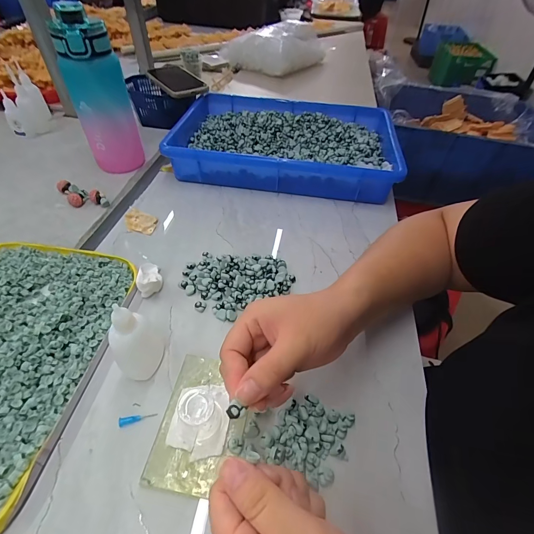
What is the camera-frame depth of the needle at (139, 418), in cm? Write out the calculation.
Edge pixels: (118, 423), (157, 413)
True size parallel to the image plane: about 3.5 cm
Size in pixels = sqrt((157 - 118)^2 + (423 - 413)^2) = 40 px
Focal length: about 310 px
Distance = focal length * true size / size in pixels = 310 * 3.5 / 40 = 27.1 cm
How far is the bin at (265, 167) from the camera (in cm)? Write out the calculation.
Edge pixels: (159, 144), (406, 172)
True size parallel to the image plane: about 44.4 cm
Size in pixels = sqrt((406 - 159)^2 + (172 - 144)^2) = 249 px
Distance = focal length * true size / size in pixels = 310 * 44.4 / 249 = 55.3 cm
